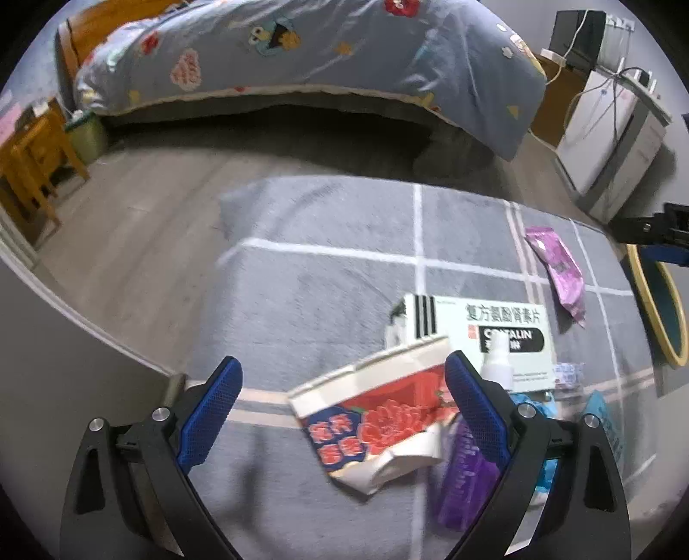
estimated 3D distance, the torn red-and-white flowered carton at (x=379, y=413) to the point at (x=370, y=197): 7.7 inches
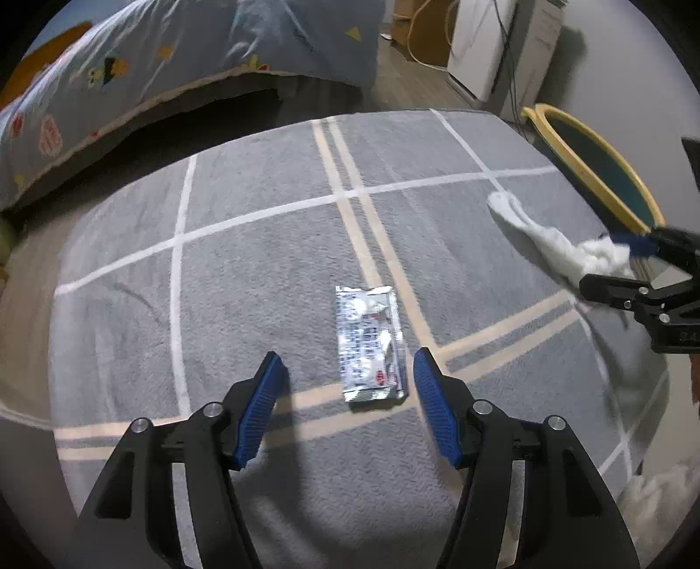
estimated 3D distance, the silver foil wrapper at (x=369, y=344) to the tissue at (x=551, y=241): 5.6 inches
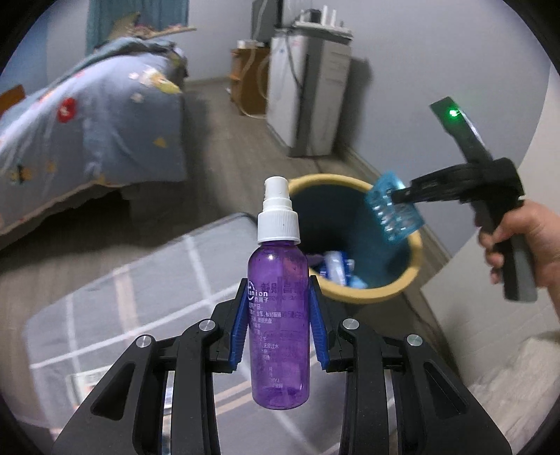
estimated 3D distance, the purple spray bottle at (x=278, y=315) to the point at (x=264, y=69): 58.6 inches
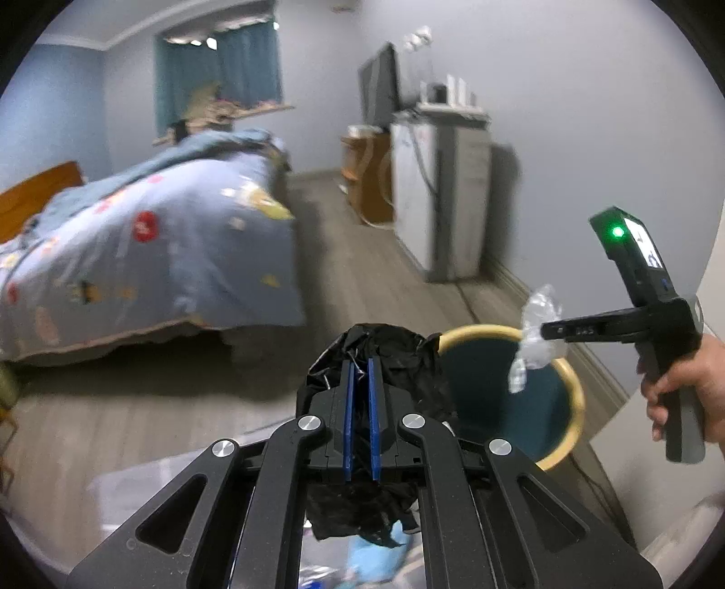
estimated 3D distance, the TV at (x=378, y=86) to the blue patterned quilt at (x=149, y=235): 49.0 inches
